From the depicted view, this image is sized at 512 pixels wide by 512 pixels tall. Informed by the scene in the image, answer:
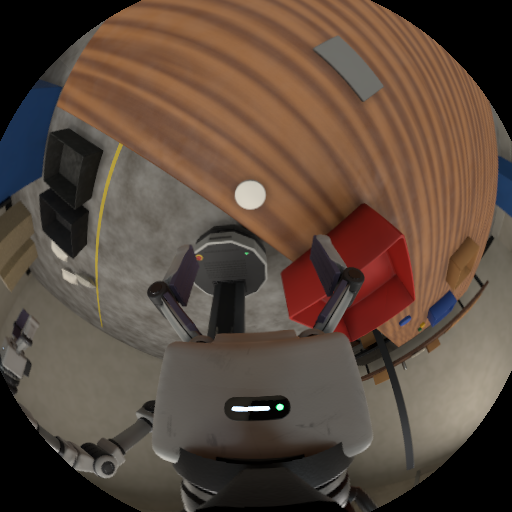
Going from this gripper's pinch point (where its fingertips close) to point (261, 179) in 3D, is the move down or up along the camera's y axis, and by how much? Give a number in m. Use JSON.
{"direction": "up", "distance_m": 0.117}

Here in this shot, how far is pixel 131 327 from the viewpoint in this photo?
2.278 m

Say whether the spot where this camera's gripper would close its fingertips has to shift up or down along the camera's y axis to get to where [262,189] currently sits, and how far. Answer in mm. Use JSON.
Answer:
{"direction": "up", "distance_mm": 100}

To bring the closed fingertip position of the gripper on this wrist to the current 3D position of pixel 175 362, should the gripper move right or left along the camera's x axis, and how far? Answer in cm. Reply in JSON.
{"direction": "left", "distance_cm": 2.6}

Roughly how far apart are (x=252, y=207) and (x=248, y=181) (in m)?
0.045

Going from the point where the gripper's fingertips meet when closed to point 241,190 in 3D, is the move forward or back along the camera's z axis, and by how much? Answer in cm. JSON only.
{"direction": "forward", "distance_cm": 11.4}

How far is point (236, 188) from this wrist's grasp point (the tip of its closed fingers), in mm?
156

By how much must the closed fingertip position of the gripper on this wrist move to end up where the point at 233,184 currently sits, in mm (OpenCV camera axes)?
(-34, -110, 116)

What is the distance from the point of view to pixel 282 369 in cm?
4.4

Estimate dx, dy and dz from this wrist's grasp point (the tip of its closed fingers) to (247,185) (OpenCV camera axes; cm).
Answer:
(-1.1, -10.5, 10.9)

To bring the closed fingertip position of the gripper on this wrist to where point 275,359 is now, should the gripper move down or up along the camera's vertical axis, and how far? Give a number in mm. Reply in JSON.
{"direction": "down", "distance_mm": 37}

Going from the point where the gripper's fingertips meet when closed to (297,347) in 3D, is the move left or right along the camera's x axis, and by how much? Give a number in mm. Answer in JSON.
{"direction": "right", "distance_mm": 16}

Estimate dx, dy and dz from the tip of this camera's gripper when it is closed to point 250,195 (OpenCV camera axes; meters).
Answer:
(-0.006, -0.092, 0.119)

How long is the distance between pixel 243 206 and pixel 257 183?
45 mm

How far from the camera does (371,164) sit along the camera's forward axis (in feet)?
0.734

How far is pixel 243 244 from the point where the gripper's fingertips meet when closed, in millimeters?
862

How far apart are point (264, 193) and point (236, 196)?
0.147 feet

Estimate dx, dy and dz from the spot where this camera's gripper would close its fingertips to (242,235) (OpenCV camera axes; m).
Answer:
(-0.083, -0.126, 0.928)

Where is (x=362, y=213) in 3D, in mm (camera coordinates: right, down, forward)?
(194, -77, 259)

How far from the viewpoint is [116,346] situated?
2742mm
